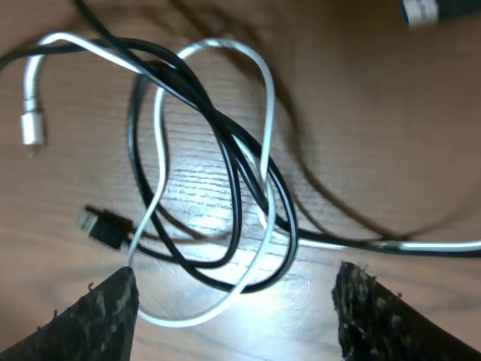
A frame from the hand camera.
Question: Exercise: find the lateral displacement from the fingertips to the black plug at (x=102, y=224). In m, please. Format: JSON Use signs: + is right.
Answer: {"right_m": -0.081}

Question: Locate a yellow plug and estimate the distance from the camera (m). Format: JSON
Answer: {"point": null, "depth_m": null}

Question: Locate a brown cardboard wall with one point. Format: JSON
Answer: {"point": null}

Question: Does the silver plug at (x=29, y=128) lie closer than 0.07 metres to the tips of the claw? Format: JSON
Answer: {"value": false}

